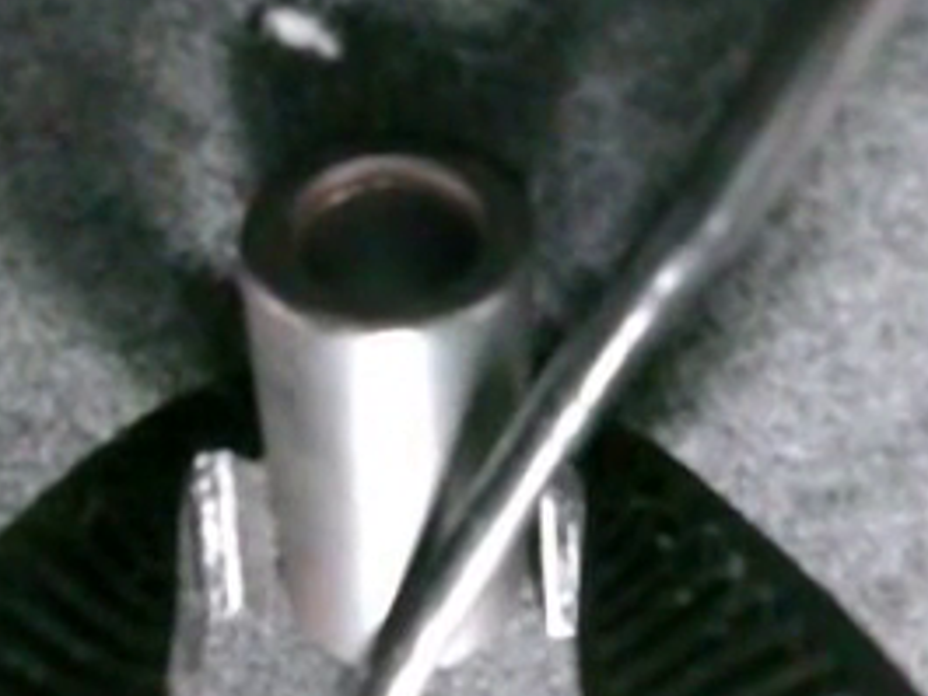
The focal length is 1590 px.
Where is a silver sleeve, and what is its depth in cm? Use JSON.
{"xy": [369, 382], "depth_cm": 10.4}
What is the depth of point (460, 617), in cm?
11.8
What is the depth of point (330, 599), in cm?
12.0
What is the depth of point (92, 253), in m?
0.14
